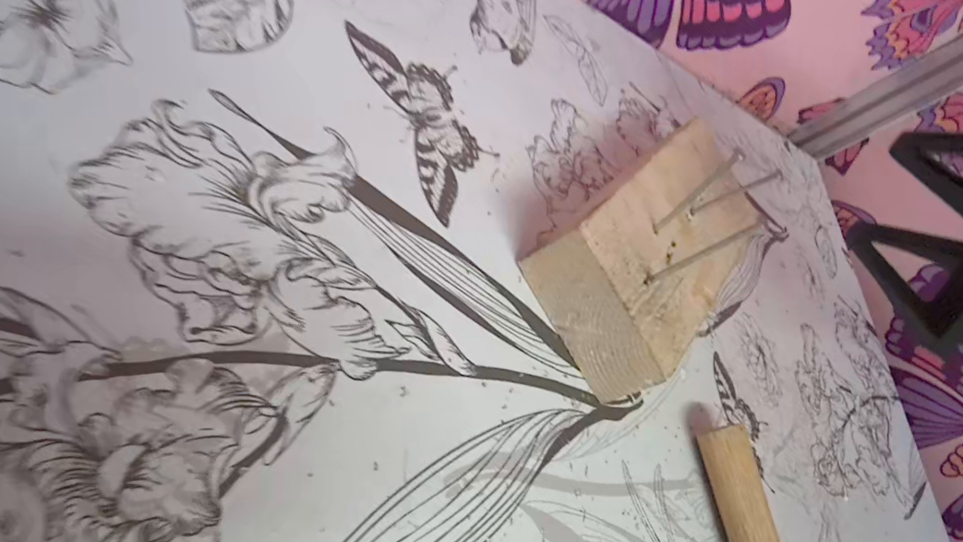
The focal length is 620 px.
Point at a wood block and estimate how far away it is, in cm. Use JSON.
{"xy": [631, 319], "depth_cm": 29.1}
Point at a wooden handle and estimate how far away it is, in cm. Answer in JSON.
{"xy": [735, 477], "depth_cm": 33.9}
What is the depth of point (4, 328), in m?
0.164
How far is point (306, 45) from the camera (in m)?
0.265
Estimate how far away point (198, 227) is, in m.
0.208
